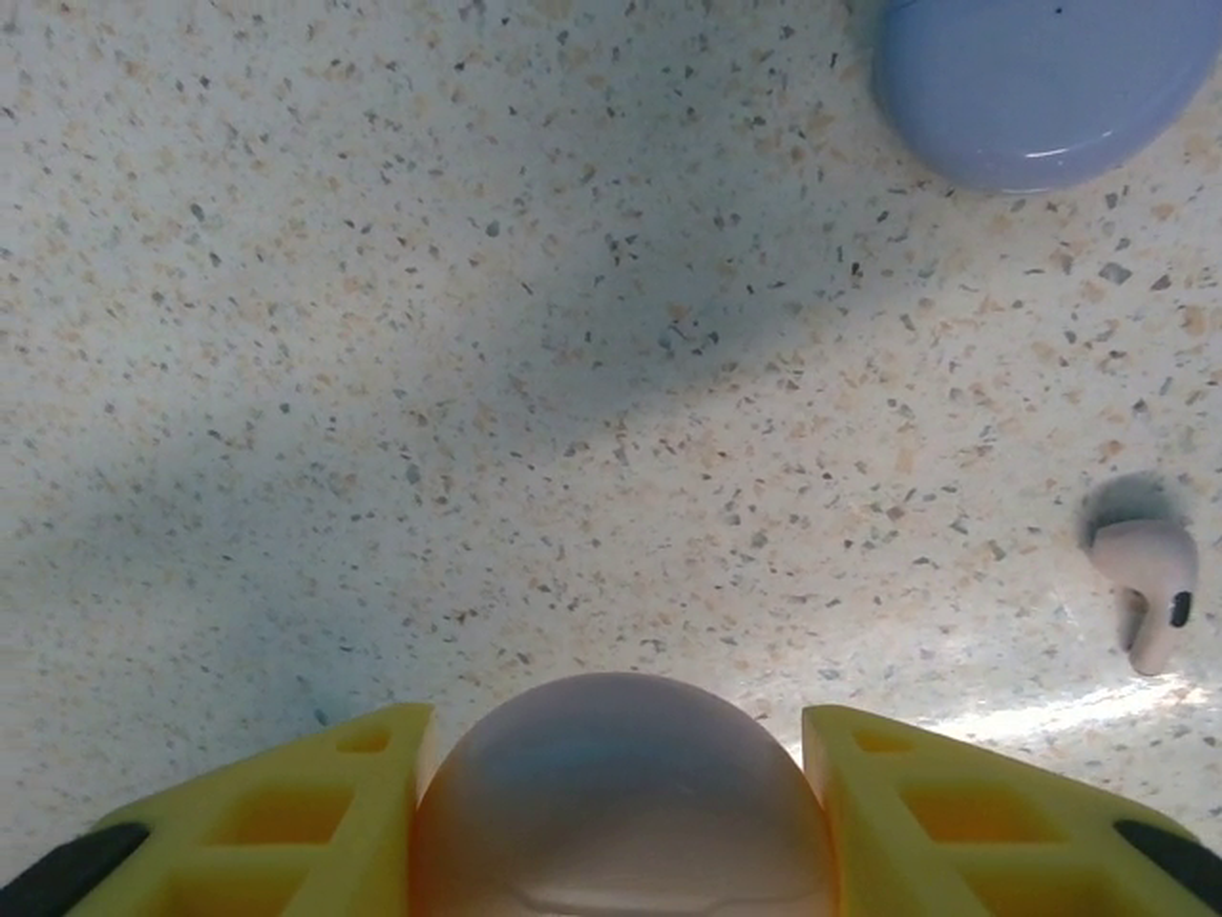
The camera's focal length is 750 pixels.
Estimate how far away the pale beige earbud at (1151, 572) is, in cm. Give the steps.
Physical size ≈ 2.3 cm
Endpoints: (1131, 522), (1177, 639)
Size in pixels = √((1177 − 1131)² + (639 − 522)²) = 126 px
Distance from the camera = focal length × physical size / size in pixels = 750 × 2.3 / 126 = 13.7 cm
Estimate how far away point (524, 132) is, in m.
0.156
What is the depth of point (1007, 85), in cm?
11.5
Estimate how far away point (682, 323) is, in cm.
15.8
